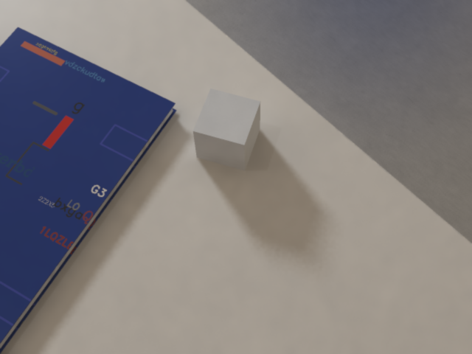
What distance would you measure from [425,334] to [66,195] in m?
0.23

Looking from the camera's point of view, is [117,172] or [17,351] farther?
[117,172]

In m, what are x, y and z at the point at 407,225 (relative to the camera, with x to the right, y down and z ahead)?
(0.105, 0.030, 0.426)

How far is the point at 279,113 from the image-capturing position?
0.47 m

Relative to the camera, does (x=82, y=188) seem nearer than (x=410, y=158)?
Yes

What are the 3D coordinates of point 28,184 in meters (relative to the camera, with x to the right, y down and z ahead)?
(-0.129, 0.004, 0.433)

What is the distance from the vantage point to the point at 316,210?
1.418ft

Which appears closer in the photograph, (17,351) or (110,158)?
(17,351)

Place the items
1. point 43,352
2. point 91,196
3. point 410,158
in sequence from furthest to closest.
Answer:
point 410,158, point 91,196, point 43,352

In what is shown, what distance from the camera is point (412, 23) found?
1.59 m

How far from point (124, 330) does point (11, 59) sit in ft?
0.68

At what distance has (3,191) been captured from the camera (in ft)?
1.41

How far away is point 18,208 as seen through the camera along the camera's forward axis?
425 millimetres

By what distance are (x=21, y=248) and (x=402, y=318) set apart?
0.741ft

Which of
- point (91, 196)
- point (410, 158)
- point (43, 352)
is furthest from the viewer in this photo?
point (410, 158)

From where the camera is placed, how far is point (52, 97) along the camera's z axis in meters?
0.46

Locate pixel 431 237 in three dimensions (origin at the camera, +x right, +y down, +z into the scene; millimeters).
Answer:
(118, 36, 423)

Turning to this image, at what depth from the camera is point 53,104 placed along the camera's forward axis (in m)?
0.46

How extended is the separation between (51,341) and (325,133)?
8.38 inches

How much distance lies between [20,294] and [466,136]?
1.22 metres

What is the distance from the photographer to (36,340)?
1.306 feet

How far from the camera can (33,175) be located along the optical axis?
43.6 cm

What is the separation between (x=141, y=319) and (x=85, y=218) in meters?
0.07
